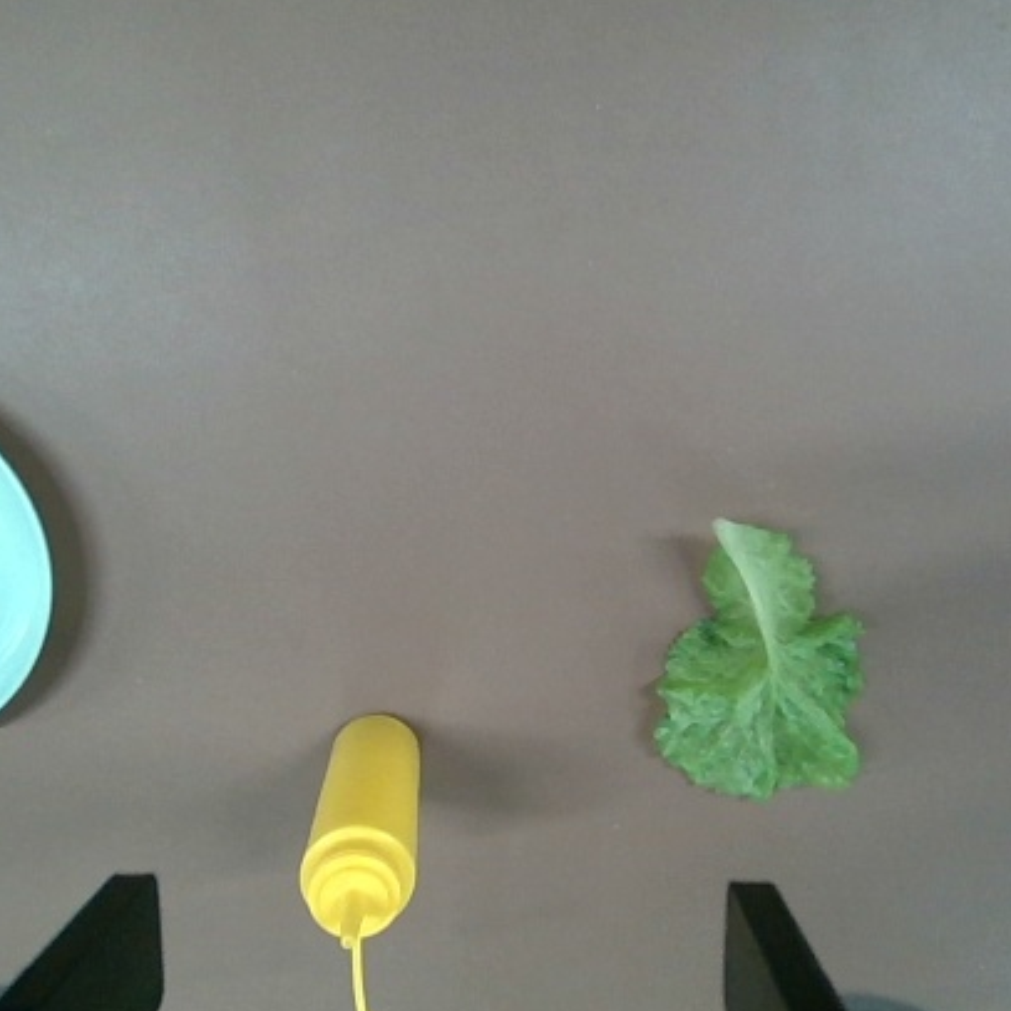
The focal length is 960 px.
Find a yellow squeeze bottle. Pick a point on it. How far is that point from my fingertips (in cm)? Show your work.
Where the fingertips would meet: pixel (452, 903), depth ≈ 16.4 cm
Yellow squeeze bottle: pixel (356, 870), depth ≈ 38.5 cm
Ahead = object depth - fingertip depth = 38.5 - 16.4 = 22.1 cm
Right of the fingertips ≈ -5.3 cm
Down from the fingertips ≈ 6.8 cm
Distance = √(ahead² + right² + down²) = √(22.1² + (-5.3)² + 6.8²) = 23.7 cm
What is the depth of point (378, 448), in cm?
49.2
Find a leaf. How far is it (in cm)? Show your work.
Position in the image: (761, 684)
Edges: (668, 655), (859, 665)
Apparent size = √((859 - 668)² + (665 - 655)²) = 191 px
Physical size ≈ 10.5 cm
Depth = focal length × physical size / apparent size = 960 × 10.5 / 191 = 52.8 cm
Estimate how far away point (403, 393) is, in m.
0.486
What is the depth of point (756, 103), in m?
0.458
